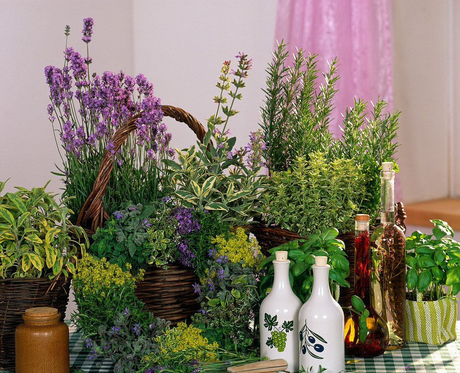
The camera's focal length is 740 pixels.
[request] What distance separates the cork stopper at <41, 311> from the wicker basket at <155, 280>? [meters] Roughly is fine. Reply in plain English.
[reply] Looks like 0.2 m.
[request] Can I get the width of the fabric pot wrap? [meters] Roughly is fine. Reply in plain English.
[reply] That'd be about 0.1 m.
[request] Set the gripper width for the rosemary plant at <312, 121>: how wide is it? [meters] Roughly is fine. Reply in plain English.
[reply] About 0.3 m, judging by the image.
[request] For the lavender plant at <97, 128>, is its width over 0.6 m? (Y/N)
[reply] N.
